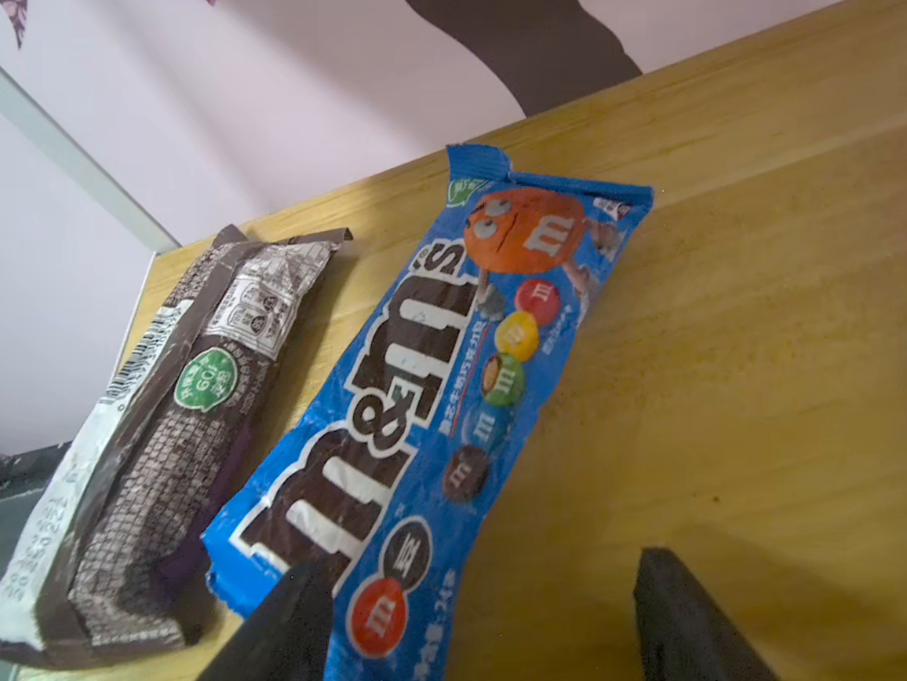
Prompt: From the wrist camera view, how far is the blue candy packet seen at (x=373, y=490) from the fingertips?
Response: 2.8 cm

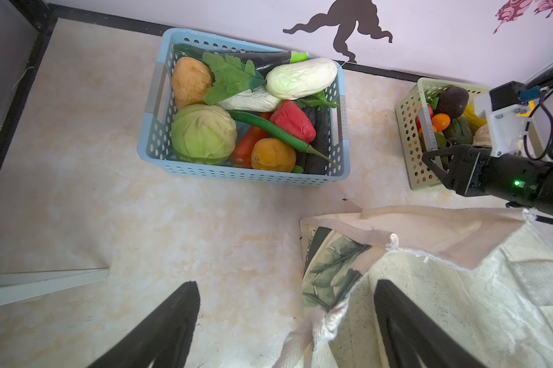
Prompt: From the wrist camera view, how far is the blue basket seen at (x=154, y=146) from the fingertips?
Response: 27.9 cm

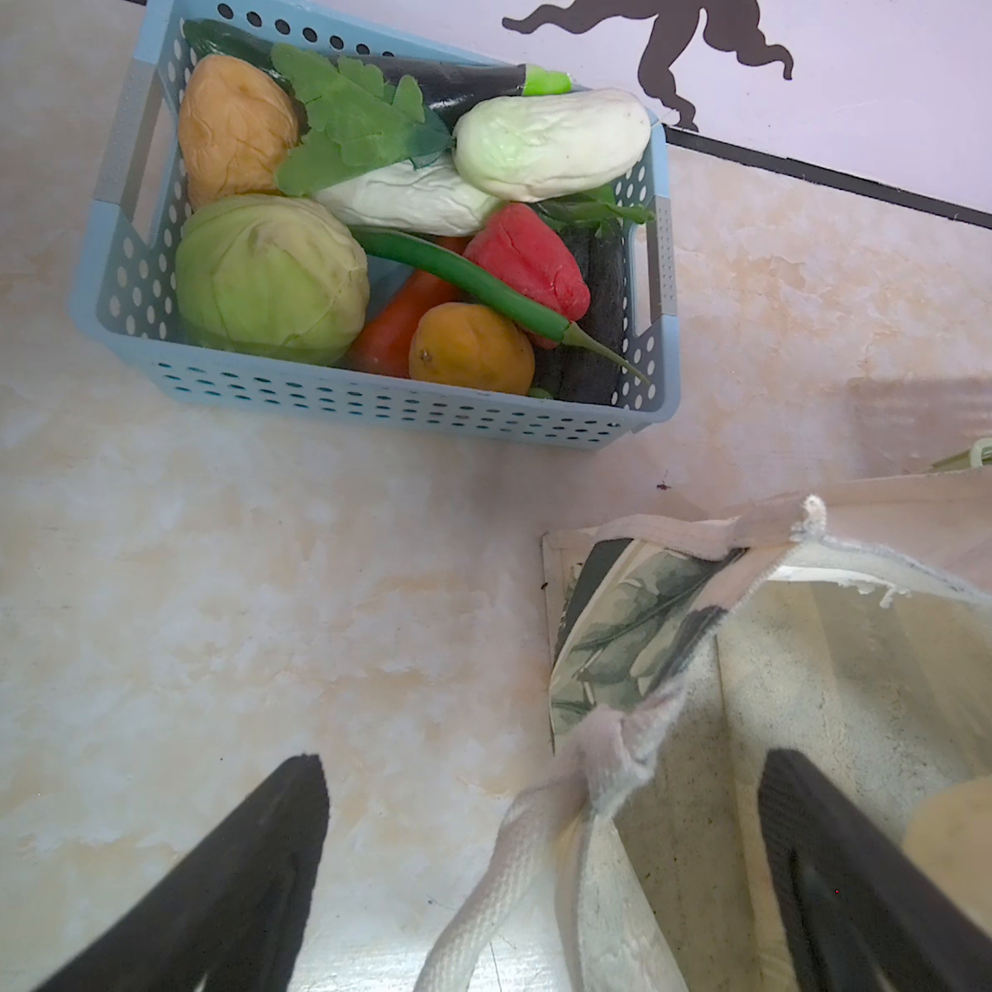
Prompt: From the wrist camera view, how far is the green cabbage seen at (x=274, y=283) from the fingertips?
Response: 25.0 cm

